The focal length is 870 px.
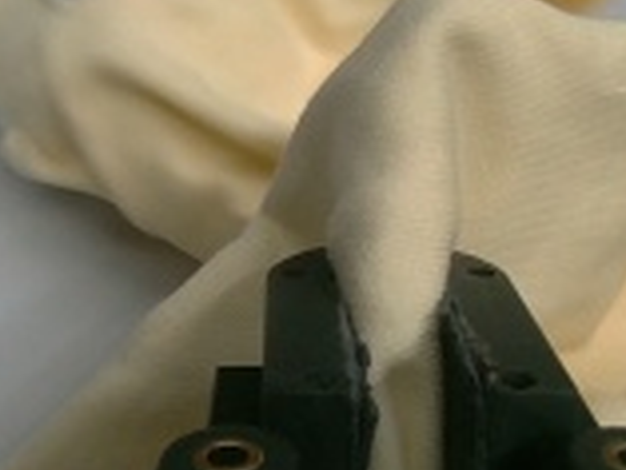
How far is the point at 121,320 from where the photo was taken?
0.198 meters

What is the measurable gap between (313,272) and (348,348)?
0.018 metres

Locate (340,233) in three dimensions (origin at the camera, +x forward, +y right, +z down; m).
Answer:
(0.099, 0.003, 0.000)

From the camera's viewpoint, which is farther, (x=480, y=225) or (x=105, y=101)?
(x=105, y=101)

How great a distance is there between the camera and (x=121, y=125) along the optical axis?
0.573ft

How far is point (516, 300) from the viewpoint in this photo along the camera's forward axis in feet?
0.309

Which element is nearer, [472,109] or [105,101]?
[472,109]

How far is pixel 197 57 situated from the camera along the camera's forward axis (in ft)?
0.569

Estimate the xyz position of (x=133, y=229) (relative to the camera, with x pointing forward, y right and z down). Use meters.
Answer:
(0.214, -0.044, -0.001)

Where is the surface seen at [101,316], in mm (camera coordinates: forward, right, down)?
(197, -48, 19)

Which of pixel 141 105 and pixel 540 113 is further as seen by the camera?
pixel 141 105

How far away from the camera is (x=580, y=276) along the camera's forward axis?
0.465ft

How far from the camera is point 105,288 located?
202mm

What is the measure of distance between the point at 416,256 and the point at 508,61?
3.0 centimetres

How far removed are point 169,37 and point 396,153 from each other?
0.289 ft

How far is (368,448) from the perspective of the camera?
0.086m

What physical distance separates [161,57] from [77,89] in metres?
0.018

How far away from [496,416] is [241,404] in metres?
0.026

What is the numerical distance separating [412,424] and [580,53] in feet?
0.177

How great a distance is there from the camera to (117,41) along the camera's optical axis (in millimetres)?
168

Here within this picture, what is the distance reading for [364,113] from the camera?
102 mm
